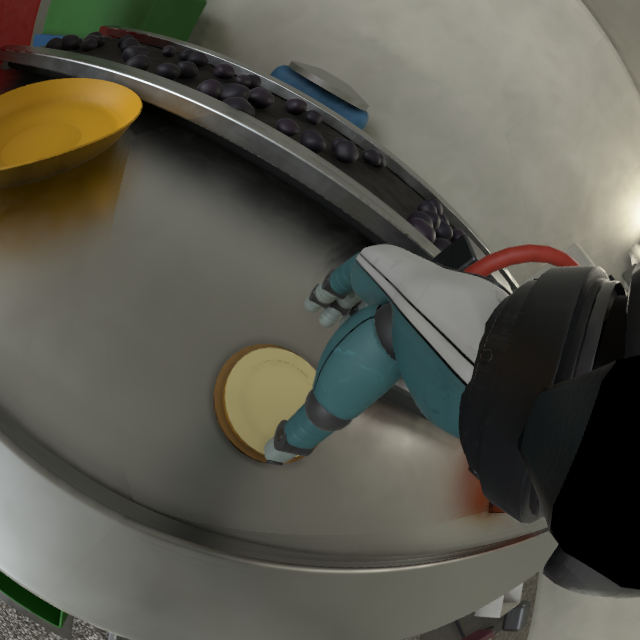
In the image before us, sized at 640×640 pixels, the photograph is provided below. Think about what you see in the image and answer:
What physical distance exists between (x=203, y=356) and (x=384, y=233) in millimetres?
299

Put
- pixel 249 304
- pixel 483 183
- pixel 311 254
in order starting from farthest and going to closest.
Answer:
pixel 483 183, pixel 311 254, pixel 249 304

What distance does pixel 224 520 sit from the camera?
14.2 cm

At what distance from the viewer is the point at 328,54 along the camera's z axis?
136.9cm

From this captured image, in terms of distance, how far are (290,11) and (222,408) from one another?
2556 millimetres

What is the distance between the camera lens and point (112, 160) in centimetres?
22.4

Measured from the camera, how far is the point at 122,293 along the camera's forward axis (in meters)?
0.18

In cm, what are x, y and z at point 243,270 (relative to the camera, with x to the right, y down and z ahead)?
(-7.6, -4.9, 26.1)

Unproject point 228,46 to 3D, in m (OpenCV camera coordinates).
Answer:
(-0.748, -2.236, 1.341)

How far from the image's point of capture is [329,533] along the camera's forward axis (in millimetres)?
173

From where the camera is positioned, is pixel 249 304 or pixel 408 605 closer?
pixel 408 605

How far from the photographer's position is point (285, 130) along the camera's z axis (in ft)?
1.25

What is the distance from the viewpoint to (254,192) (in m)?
0.34

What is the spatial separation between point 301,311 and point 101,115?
0.41 metres

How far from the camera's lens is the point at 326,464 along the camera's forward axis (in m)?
0.21

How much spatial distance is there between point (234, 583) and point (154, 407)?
0.403ft

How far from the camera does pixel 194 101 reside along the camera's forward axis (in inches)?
10.29

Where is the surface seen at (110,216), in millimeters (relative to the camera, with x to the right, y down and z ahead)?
(-203, -100, 198)

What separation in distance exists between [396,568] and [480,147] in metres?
2.54

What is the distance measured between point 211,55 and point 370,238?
2.399 ft

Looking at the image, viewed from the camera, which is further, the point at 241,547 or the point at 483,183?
the point at 483,183

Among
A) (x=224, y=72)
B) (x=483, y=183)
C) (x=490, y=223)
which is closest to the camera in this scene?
(x=224, y=72)

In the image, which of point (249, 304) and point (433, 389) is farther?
point (249, 304)
